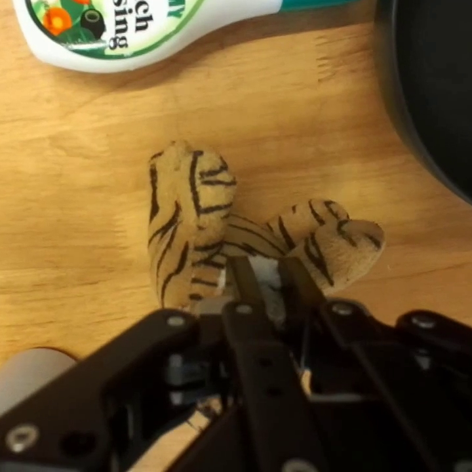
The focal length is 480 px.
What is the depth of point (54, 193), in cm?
25.4
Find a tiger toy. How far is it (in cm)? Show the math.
Position in the image: (198, 233)
Opposite edges: (149, 226), (378, 226)
Span in the image = 378 - 149 = 229 px
Actual span: about 9.5 cm
Distance = focal length * actual span / span in the image = 480 * 9.5 / 229 = 19.9 cm
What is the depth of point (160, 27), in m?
0.197
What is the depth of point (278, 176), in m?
0.251
